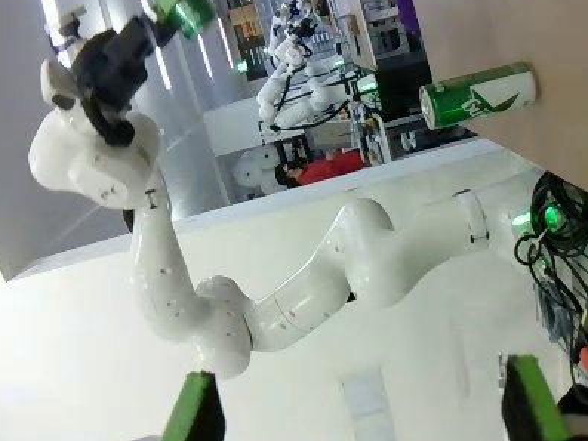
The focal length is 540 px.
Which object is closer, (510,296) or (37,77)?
(510,296)

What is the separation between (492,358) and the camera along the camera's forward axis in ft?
6.539

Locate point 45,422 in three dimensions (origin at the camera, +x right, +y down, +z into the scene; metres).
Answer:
(-1.170, 0.946, 2.192)

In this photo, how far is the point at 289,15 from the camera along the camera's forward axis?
3.460 m

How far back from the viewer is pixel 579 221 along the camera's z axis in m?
0.726

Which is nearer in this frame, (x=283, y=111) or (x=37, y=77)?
(x=37, y=77)

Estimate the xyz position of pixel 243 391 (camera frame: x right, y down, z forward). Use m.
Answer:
(-0.205, 0.683, 2.055)

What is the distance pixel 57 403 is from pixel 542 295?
2.060 metres

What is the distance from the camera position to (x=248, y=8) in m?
6.076

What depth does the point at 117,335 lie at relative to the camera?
2011 mm

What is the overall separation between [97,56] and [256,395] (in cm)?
170.2

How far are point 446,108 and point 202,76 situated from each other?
550.5 centimetres

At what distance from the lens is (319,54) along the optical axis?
3.575m

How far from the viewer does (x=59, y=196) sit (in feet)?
8.642

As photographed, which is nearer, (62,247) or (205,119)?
(62,247)

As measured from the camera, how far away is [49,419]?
7.164 feet

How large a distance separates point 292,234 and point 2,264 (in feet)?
4.178

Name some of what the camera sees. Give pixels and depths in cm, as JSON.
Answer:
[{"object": "standing can", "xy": [479, 98], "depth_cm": 56.0}]
